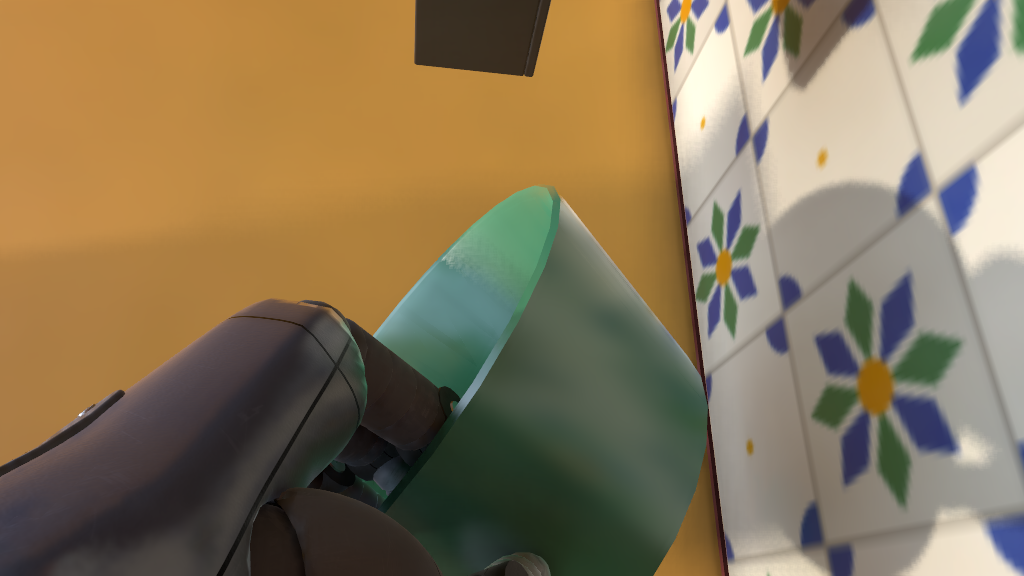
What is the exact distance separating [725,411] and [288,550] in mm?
350

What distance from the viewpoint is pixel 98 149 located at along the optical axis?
0.454 meters

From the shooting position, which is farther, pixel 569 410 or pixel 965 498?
pixel 965 498

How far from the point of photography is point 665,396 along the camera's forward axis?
204 mm

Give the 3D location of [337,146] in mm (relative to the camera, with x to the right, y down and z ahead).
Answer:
(-123, -99, 482)

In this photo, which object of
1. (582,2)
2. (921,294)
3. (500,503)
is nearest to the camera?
(500,503)

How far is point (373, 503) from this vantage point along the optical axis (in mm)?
187

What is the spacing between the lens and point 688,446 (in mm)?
206

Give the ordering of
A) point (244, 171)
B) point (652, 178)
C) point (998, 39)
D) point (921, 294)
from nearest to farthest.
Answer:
1. point (998, 39)
2. point (921, 294)
3. point (244, 171)
4. point (652, 178)

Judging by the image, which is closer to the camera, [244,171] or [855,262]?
[855,262]

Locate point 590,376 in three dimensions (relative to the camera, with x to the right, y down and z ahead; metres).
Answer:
(0.021, 0.024, 0.183)

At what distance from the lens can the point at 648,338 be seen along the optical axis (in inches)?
8.28

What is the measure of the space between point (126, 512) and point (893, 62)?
30.1 cm

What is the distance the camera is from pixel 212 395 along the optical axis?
0.099m

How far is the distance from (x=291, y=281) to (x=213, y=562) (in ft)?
1.219

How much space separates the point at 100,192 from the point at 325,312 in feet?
1.271

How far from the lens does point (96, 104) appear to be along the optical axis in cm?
46.9

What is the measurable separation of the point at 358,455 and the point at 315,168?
1.108 feet

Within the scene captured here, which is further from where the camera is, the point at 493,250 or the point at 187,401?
the point at 493,250

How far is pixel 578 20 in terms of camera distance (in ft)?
1.868

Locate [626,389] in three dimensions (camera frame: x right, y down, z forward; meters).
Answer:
(0.032, 0.028, 0.192)

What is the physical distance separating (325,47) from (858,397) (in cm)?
43.4

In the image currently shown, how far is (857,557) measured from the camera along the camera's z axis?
275 millimetres
